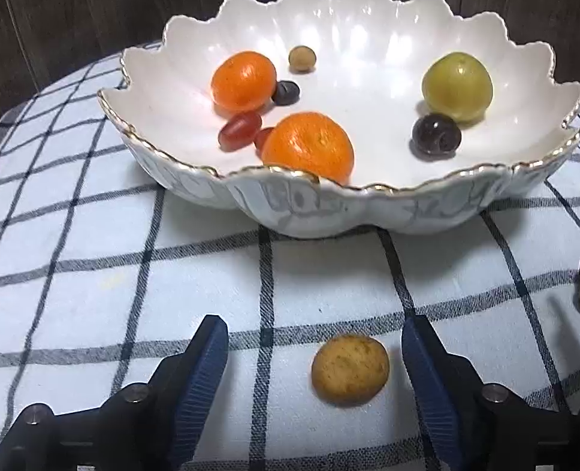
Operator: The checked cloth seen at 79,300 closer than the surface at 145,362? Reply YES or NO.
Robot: NO
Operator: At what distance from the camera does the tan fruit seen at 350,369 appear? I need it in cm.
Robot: 11.5 cm
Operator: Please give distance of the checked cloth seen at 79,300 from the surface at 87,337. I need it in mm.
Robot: 22 mm
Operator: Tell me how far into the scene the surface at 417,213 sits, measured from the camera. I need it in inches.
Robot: 4.8 in
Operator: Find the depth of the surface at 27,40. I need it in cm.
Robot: 33.4 cm
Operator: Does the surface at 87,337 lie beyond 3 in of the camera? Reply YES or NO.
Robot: YES
